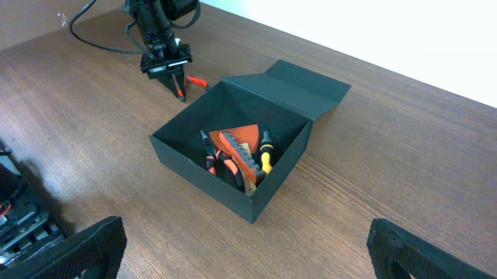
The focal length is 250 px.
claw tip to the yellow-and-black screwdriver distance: 375 mm
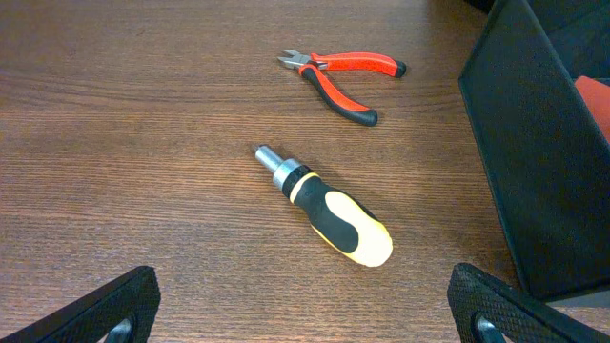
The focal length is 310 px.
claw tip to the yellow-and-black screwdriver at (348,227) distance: 81 mm
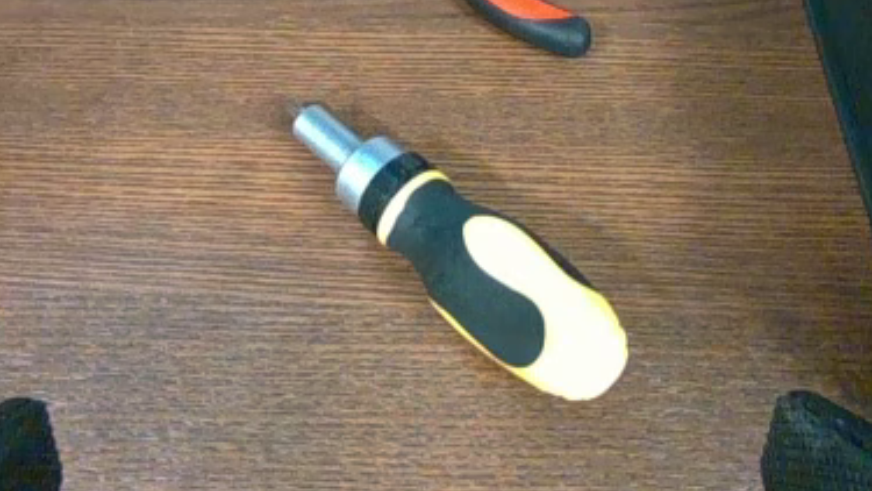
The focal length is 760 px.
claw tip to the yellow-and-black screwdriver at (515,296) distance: 81 mm
